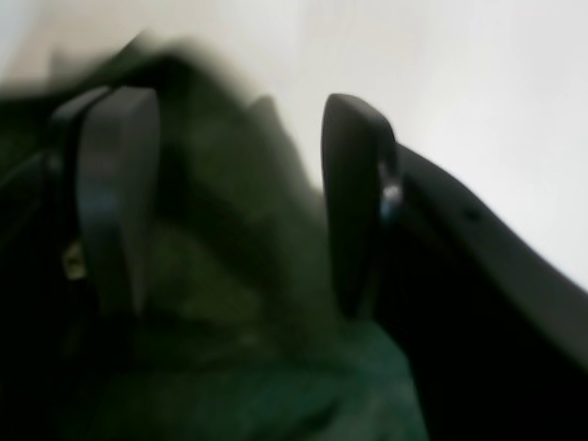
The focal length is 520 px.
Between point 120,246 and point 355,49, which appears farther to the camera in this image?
point 355,49

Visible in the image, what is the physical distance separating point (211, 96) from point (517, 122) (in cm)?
9.3

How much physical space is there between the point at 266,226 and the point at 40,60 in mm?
86

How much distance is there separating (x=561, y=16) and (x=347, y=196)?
0.347 ft

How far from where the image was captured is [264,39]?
0.15 m

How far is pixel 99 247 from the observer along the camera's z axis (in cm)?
8.4

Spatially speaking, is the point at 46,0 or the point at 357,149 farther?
the point at 46,0

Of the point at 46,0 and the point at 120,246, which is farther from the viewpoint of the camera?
the point at 46,0

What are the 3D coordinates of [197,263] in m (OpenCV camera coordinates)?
(-0.028, 0.012, 0.147)

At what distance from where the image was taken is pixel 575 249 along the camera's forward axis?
17.1 centimetres

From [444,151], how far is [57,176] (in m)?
0.12

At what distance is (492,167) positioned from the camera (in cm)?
16.4

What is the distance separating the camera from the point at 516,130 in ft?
0.54

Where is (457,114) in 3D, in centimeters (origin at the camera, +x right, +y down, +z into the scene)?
(4.9, -3.3, 16.1)

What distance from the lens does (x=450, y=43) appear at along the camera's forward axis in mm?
157

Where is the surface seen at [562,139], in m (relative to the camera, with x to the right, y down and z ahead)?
(0.080, -0.025, 0.165)

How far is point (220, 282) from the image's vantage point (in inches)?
5.84

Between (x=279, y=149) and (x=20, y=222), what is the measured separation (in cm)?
8.4

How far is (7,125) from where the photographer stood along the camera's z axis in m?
0.14

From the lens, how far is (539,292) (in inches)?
2.63

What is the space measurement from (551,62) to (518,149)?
0.090ft
